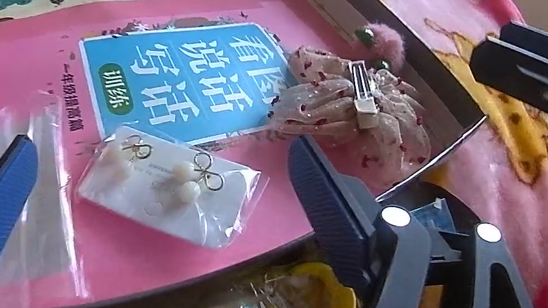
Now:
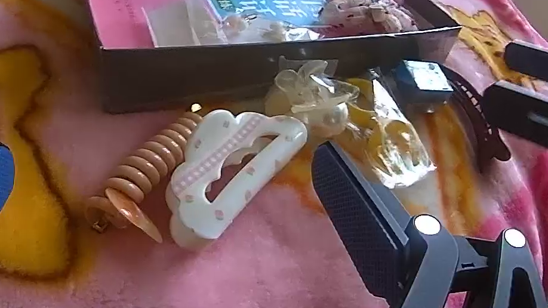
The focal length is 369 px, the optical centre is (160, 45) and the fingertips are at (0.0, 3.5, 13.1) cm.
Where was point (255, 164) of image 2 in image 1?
out of view
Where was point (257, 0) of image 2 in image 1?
[173, 82]
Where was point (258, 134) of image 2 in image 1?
out of view
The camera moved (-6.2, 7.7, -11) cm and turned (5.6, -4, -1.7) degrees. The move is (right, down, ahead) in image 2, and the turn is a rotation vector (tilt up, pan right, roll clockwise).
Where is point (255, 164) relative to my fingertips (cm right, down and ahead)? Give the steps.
In image 1: out of view, so can't triangulate
Estimated depth ≈ 14.4 cm
Right of the camera ≈ 4.0 cm
Down from the camera ≈ 4.9 cm
Offset = (right, down, depth) − fingertips = (4.0, 4.9, 14.4) − (0.0, 3.5, 13.1) = (4.0, 1.4, 1.3) cm
Would the fingertips close on that exact spot? maybe
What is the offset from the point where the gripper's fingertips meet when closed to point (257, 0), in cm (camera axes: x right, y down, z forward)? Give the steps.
In image 1: (173, 82)
Lens distortion: small
With the camera's turn undone = (173, 82) rotated by (-5.6, 4, 1.7) degrees = (198, 120)
Shift in y = 120 − 0 = 120 px
Pixels from centre = 120 − 45 = 75 px
Depth = (focal length × move down − pixels from centre × move ahead) ÷ shift = (369 × 7.7 − 75 × (-11)) ÷ 120 = (2841.3 − (-825)) ÷ 120 = 3666.3 ÷ 120 = 30.6 cm
Right of the camera ≈ 8.3 cm
Down from the camera ≈ -3.9 cm
Offset = (right, down, depth) − fingertips = (8.3, -3.9, 30.6) − (0.0, 3.5, 13.1) = (8.3, -7.4, 17.5) cm
Would the fingertips close on that exact spot? no
